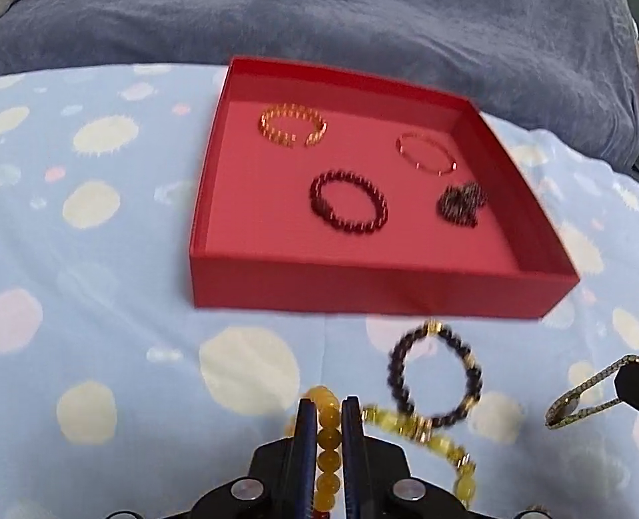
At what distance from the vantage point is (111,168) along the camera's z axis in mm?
284

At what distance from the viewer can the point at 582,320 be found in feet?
0.911

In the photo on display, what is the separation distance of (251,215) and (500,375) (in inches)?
7.60

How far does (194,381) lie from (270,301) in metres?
0.059

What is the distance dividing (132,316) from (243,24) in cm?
73.7

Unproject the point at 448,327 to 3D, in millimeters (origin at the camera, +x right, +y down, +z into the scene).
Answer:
(81, 42, 246)

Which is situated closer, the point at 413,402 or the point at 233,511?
the point at 233,511

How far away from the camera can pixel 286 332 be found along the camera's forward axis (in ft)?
0.732

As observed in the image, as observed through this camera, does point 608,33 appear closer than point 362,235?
No

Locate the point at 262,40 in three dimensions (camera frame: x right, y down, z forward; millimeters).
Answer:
(-118, -453, 752)

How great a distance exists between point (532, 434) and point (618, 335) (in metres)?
0.152

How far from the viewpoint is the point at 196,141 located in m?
0.323

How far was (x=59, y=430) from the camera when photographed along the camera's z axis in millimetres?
159

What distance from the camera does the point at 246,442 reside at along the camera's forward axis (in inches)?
7.04

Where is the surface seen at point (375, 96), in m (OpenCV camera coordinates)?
(0.054, -0.161, 0.380)

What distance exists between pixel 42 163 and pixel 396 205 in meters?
0.293

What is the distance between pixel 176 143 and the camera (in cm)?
31.7

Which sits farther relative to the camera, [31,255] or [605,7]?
[605,7]

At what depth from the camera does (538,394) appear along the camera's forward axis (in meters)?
0.226

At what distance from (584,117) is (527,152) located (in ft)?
2.415

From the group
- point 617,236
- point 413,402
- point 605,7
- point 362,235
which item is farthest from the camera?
point 605,7

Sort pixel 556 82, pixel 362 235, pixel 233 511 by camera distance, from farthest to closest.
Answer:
pixel 556 82 → pixel 362 235 → pixel 233 511

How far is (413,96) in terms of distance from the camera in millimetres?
381
